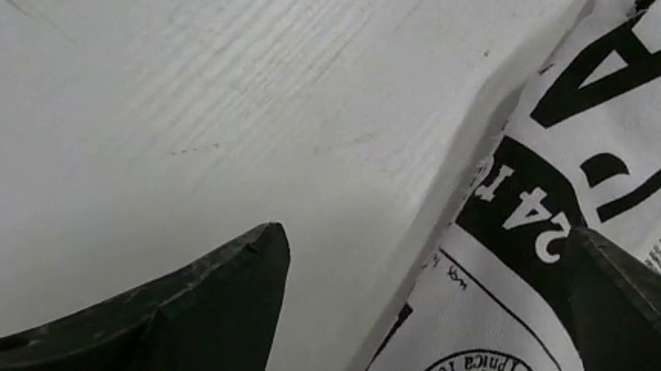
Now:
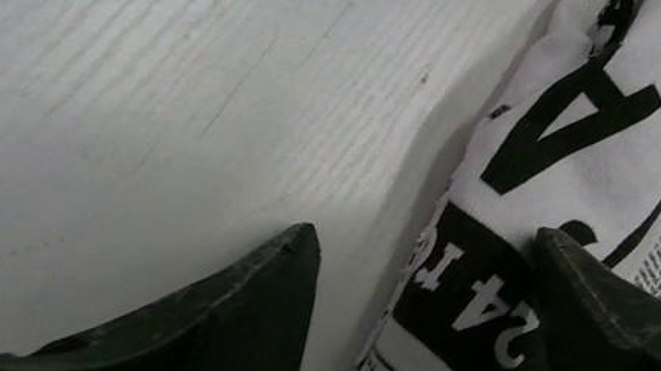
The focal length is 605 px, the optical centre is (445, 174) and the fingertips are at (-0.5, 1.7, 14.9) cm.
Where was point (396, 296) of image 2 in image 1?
[460, 208]
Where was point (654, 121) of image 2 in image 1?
out of view
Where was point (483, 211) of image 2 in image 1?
[531, 140]
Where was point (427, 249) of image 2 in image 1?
[485, 172]
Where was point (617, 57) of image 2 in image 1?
[643, 21]
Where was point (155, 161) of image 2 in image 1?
[283, 96]
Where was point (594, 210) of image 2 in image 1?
[626, 147]
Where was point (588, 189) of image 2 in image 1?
[620, 129]
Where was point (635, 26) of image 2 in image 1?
out of view
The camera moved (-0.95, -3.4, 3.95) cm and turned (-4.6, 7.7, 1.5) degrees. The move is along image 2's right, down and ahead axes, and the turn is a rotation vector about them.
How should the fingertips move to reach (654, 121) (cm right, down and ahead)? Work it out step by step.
Match in image 1: out of view, so can't triangulate
Estimated depth ≈ 16.8 cm
Right of the camera = (x − centre x) × depth / focal length = (654 − 445) × 16.8 / 605 = 5.8 cm
Down from the camera = (y − centre y) × depth / focal length = (121 − 174) × 16.8 / 605 = -1.5 cm
Offset = (right, down, depth) − fingertips = (5.8, -1.5, 16.8) − (-0.5, 1.7, 14.9) = (6.3, -3.2, 1.9) cm
If I closed now, would that point be between the fingertips? no
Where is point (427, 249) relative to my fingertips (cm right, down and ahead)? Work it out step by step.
Match in image 1: (485, 172)
Lens distortion: small
Corrected for the turn = (485, 172) rotated by (4.6, -7.7, -1.5) degrees = (403, 123)
Parallax in y = 123 − 249 = -126 px
Pixels from centre = 123 − 174 = -51 px
Depth = (focal length × move down − pixels from centre × move ahead) / parallax = (605 × (-3.4) − (-51) × 3.95) / (-126) = (-2057 − (-201.45)) / (-126) = -1855.55 / (-126) = 14.7 cm
Right of the camera = (x − centre x) × depth / focal length = (427 − 445) × 14.7 / 605 = -0.4 cm
Down from the camera = (y − centre y) × depth / focal length = (249 − 174) × 14.7 / 605 = 1.8 cm
Offset = (right, down, depth) − fingertips = (-0.4, 1.8, 14.7) − (-0.5, 1.7, 14.9) = (0.1, 0.1, -0.2) cm
If I closed now, would that point be between the fingertips? yes
